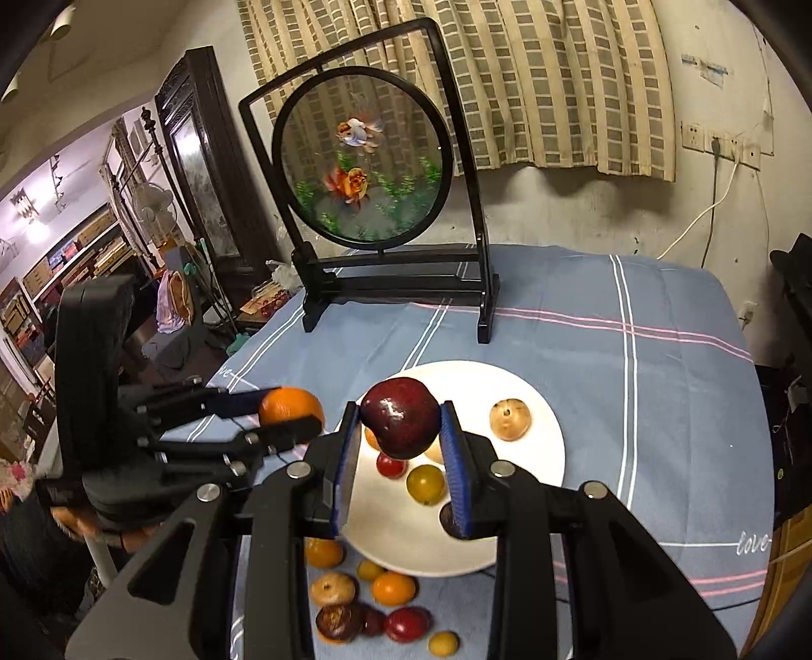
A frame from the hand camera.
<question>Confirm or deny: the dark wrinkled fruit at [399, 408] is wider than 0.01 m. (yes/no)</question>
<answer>Yes</answer>
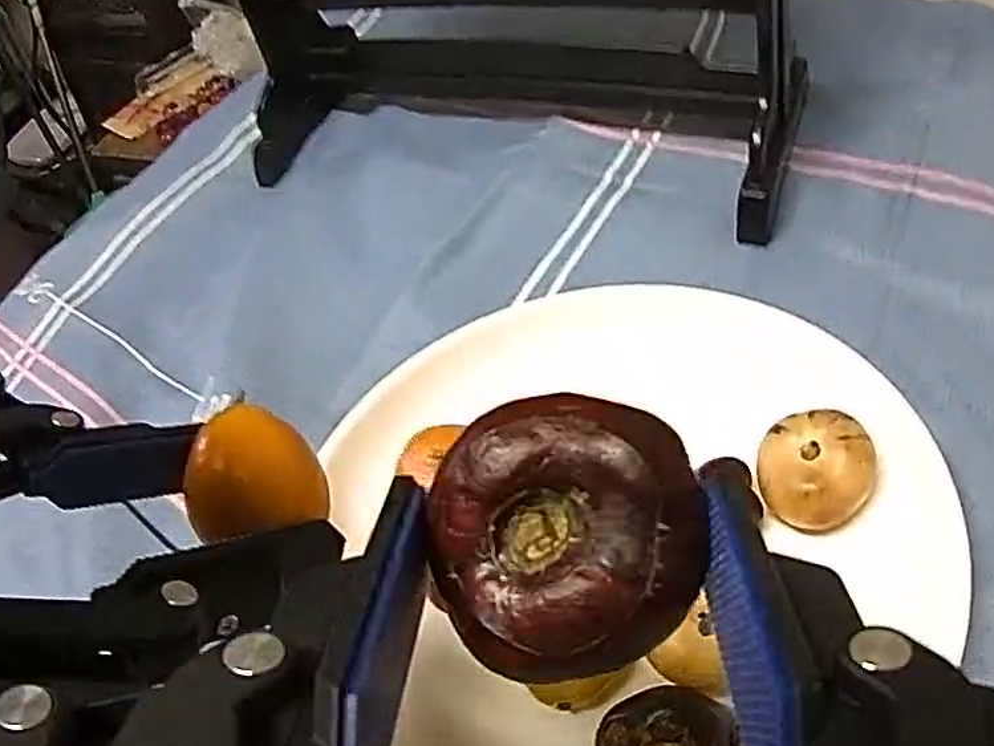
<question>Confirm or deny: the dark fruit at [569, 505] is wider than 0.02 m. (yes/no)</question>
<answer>Yes</answer>
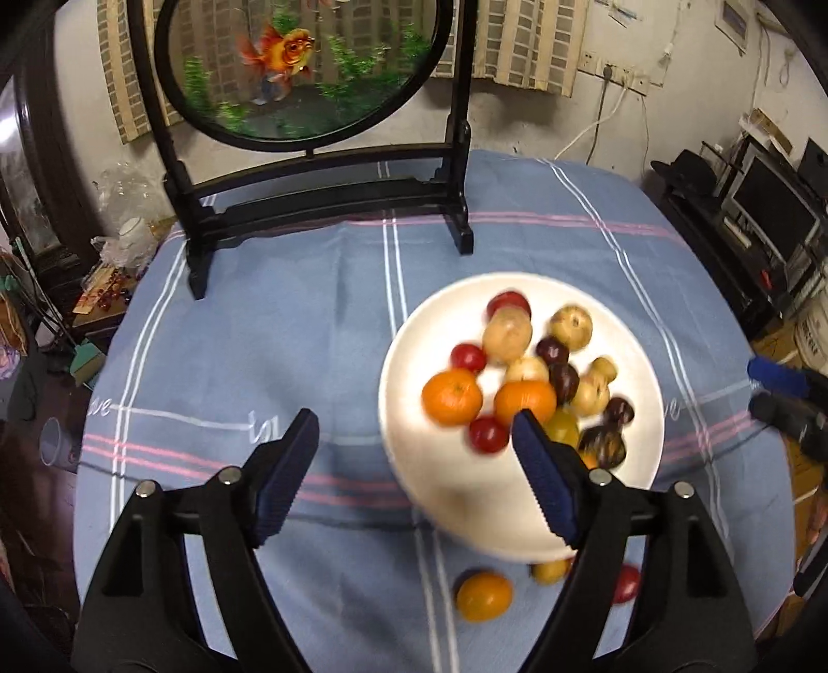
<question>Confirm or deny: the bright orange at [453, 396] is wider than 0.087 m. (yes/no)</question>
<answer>No</answer>
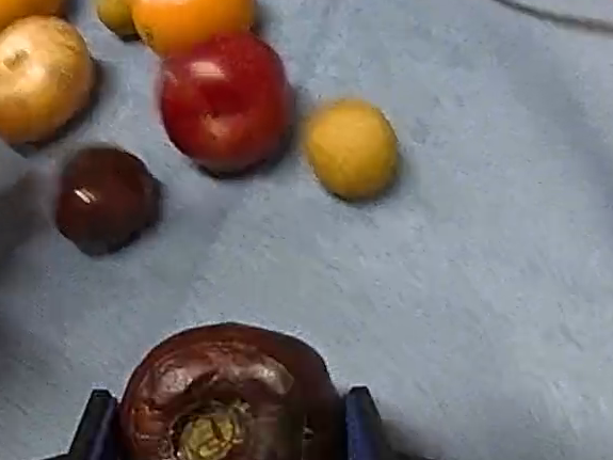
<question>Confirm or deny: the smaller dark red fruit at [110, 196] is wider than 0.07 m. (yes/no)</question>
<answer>No</answer>
